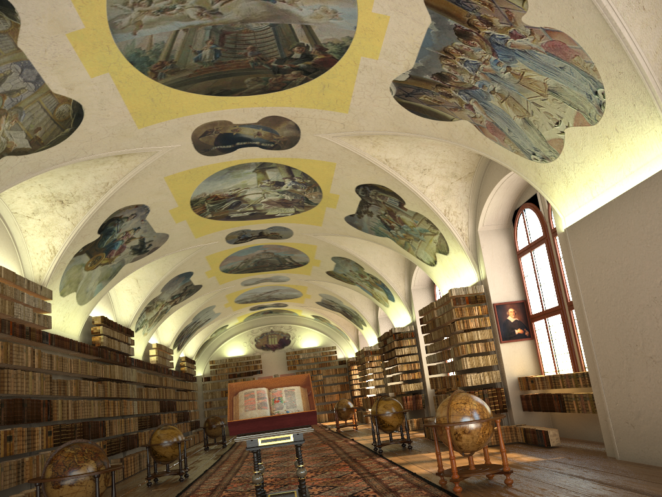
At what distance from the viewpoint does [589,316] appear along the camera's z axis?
983cm

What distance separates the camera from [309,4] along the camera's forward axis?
876cm

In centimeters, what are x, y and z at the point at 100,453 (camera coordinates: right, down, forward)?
(-335, 282, 834)

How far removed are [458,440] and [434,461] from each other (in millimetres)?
3837

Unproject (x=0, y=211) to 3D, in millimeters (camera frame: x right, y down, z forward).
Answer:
(-7327, -1078, 12701)

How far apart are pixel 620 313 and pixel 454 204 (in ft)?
20.5

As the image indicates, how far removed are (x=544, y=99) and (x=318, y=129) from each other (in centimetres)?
521

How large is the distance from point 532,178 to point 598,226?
1.75m

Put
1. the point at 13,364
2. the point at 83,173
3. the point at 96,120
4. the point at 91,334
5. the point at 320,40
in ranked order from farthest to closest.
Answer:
1. the point at 91,334
2. the point at 83,173
3. the point at 13,364
4. the point at 96,120
5. the point at 320,40

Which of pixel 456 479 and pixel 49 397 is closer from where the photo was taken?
pixel 456 479

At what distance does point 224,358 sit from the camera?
38.6 metres

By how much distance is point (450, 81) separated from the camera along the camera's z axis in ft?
32.4

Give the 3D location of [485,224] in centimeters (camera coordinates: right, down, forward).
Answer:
(397, -90, 1475)

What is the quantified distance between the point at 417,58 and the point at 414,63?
157 mm

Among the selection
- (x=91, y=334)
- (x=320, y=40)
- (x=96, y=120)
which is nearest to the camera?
(x=320, y=40)

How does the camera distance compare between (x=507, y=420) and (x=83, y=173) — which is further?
(x=507, y=420)

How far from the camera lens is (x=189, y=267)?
21.7m

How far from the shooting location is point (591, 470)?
8757 mm

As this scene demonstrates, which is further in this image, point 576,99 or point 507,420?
point 507,420

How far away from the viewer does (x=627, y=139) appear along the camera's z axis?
26.7ft

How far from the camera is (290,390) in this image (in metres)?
8.47

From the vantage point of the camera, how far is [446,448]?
14.2 m

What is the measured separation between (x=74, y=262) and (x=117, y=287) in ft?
21.0
